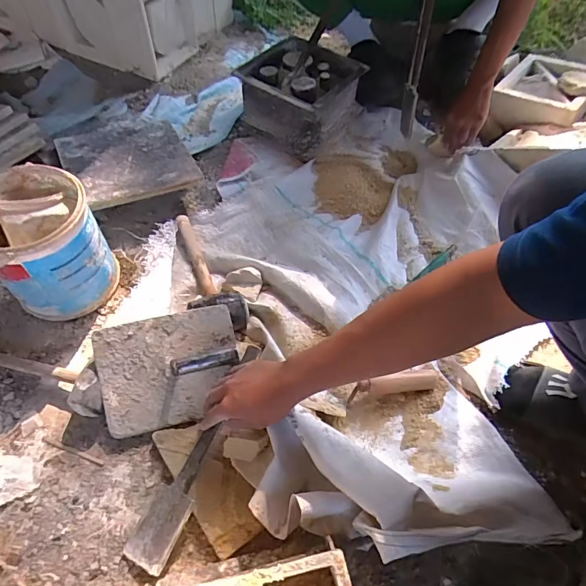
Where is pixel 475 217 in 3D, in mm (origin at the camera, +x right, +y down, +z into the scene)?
(391, -161, 892)

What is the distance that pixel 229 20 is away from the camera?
1.20 meters

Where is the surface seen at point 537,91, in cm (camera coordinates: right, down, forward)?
(62.9, -51.8, 108.2)

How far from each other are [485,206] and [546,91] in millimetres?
432

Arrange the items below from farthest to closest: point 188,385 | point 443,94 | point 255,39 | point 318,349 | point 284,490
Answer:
1. point 255,39
2. point 443,94
3. point 188,385
4. point 284,490
5. point 318,349

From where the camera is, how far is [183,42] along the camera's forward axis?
3.773 feet

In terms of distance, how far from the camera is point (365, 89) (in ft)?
3.54

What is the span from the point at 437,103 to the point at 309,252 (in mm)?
651

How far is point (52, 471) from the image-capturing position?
0.58m

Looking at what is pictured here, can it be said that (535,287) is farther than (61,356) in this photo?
No

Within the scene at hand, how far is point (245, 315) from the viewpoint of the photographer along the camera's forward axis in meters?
0.72

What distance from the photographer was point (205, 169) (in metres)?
0.96

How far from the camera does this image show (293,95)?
0.92 metres

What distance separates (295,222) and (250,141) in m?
0.28

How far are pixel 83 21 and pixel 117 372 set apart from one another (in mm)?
915

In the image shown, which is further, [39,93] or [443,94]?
[443,94]

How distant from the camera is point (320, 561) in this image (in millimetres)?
422

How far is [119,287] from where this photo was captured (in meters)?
0.77

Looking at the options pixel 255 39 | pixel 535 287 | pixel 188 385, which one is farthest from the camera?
pixel 255 39

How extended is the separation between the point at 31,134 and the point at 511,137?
3.563ft

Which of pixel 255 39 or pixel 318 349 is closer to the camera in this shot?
pixel 318 349

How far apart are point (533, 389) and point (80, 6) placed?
4.117ft

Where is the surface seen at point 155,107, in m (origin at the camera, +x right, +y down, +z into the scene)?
(-0.351, -0.472, 1.070)
